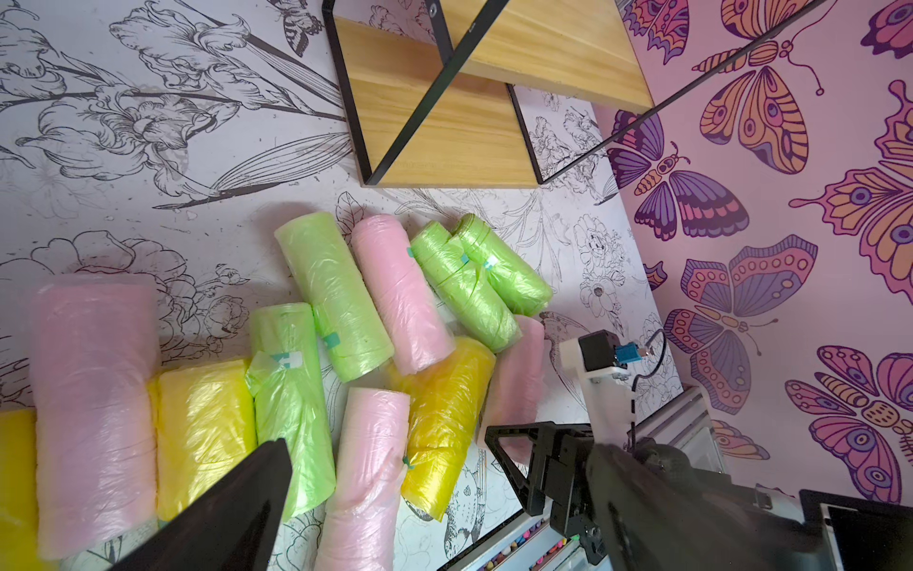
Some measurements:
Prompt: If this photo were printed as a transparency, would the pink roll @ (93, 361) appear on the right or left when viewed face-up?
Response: Left.

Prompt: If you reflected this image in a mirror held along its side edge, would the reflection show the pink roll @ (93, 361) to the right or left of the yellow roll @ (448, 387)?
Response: Right.

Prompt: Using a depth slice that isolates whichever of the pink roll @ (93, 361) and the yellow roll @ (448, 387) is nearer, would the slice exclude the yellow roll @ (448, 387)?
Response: Yes.

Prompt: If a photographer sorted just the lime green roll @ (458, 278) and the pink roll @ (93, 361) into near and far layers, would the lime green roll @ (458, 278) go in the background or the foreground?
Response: The background.

